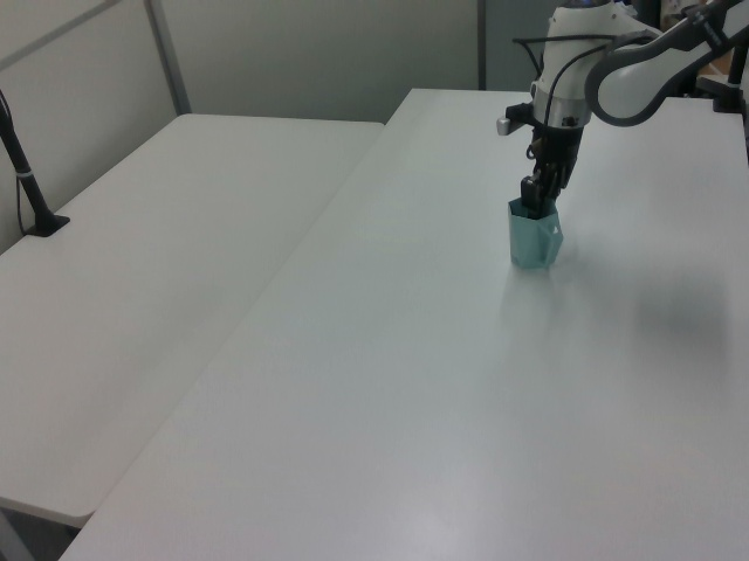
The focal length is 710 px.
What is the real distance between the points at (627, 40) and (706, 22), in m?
0.122
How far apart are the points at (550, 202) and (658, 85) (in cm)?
33.5
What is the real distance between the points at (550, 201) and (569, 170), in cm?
6.1
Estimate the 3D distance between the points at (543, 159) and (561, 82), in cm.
12.9
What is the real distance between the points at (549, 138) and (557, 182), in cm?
11.1
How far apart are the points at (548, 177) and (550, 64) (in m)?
0.186
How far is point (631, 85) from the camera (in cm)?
91.4
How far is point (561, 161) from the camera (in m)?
1.156
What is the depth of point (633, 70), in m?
0.909
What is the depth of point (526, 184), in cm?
113.1
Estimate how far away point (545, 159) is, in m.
1.118
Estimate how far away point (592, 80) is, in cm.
94.7
